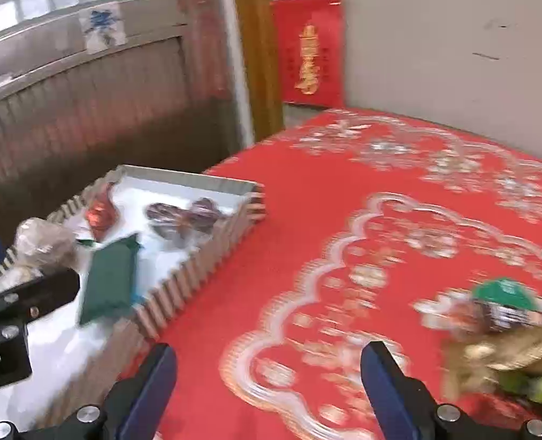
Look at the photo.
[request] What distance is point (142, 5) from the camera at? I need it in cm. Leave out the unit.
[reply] 47.1
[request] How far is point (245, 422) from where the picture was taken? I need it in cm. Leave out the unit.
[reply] 16.9
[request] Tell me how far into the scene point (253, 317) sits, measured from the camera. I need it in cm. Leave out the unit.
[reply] 23.7
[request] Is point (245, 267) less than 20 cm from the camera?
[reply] no
